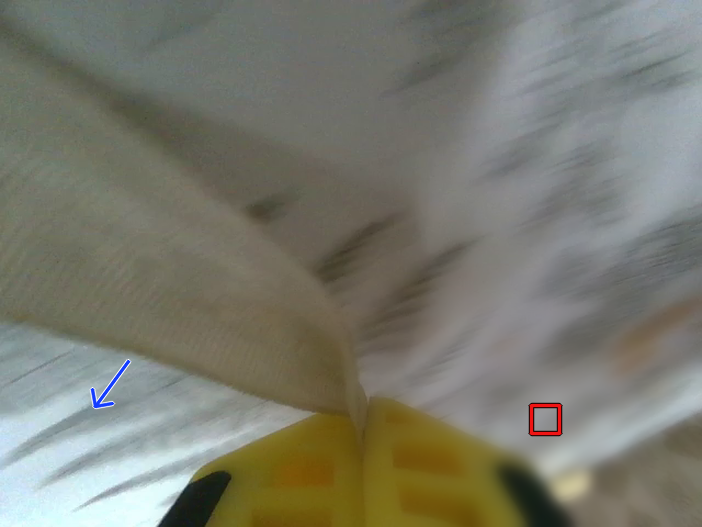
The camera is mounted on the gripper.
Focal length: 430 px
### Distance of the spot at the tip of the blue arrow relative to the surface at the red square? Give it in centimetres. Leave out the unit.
22.4

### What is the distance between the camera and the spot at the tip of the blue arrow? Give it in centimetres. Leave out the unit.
7.0

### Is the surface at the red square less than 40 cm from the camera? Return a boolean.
True

